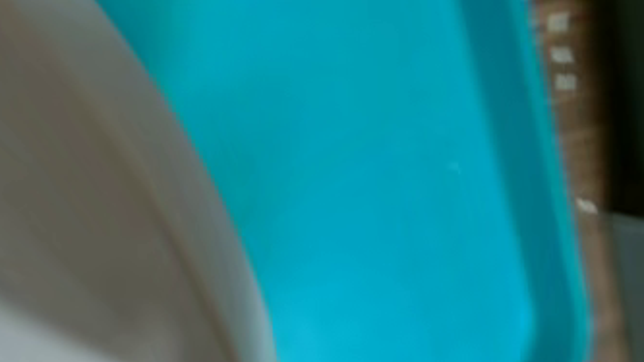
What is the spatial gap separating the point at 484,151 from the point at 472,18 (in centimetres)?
4.6

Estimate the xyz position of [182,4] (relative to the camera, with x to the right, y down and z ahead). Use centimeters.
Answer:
(-3.9, -4.9, 17.7)

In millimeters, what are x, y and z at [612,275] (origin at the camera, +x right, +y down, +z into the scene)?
(117, 39, 262)

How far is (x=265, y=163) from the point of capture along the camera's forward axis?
0.646ft

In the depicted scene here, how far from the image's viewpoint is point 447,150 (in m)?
0.220

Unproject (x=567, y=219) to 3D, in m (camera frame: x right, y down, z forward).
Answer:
(0.087, 0.014, 0.229)

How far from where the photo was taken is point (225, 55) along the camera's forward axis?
0.184 m

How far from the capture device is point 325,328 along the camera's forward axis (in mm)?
220

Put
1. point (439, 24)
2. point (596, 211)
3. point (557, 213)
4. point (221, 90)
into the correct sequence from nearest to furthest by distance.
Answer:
point (221, 90)
point (439, 24)
point (557, 213)
point (596, 211)

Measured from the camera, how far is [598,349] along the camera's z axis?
0.272 m

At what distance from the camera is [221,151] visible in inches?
7.51

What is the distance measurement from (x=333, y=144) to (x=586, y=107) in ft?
0.327

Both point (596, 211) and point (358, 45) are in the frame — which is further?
point (596, 211)

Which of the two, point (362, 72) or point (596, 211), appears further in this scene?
point (596, 211)

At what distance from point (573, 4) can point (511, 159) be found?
0.056 meters

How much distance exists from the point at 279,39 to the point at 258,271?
2.91 inches

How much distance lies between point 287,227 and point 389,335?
0.061 m

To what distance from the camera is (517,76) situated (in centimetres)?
21.2

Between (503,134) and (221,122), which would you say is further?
(503,134)

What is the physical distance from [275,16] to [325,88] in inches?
1.06

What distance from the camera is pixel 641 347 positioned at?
26.6 centimetres

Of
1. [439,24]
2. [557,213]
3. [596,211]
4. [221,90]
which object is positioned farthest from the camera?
[596,211]

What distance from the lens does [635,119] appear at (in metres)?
0.233
